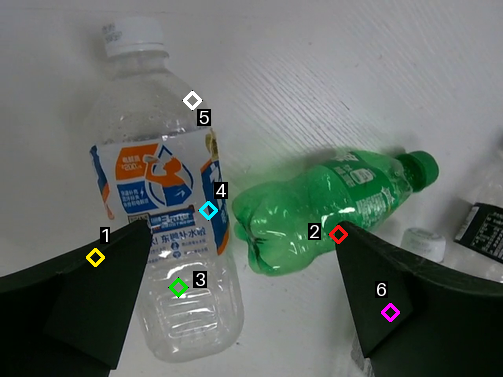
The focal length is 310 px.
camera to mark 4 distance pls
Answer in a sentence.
The depth is 16.5 cm.
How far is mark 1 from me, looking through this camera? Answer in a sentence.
It's 10.0 cm away.
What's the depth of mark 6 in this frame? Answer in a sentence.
It's 8.9 cm away.
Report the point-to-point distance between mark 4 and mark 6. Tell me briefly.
Straight line: 10.2 cm.
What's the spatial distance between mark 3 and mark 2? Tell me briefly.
Around 9.2 cm, point to point.
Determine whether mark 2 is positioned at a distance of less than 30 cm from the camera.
yes
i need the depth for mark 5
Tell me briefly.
Around 20.2 cm.
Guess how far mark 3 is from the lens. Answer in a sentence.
Mark 3 sits about 17.0 cm away.
